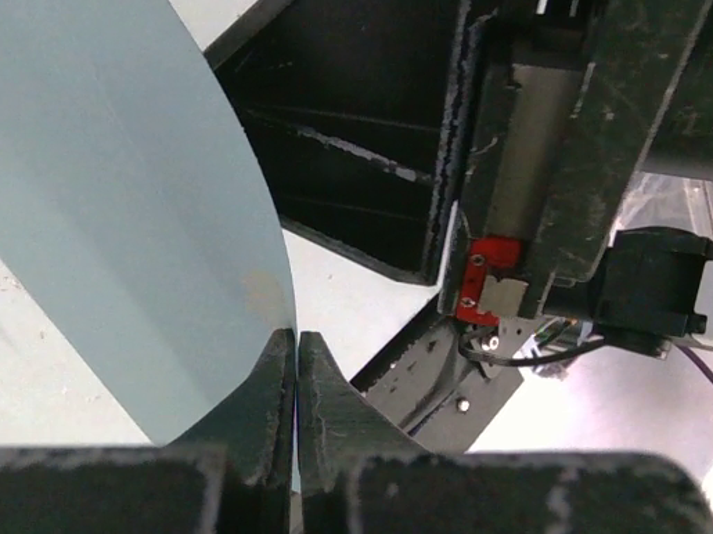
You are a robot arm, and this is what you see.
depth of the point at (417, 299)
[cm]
Depth: 45.4 cm.
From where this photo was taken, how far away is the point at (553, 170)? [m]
Its depth is about 0.099 m.
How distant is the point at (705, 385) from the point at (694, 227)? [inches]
Straight line: 8.4 in.
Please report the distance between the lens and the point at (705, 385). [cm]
Roughly 77.6 cm from the viewpoint.
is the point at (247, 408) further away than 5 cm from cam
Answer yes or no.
Yes.
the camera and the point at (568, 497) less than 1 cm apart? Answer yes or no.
No.
